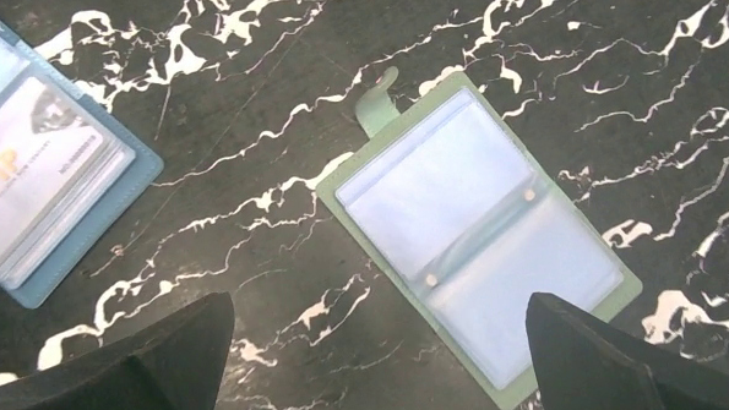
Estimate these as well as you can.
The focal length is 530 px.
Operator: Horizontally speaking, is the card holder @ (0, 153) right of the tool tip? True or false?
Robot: False
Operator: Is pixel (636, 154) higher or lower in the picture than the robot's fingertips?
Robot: Higher
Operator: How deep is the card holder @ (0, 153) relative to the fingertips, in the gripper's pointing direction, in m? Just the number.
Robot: 0.126
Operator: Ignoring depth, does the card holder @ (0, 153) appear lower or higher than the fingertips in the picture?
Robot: Higher
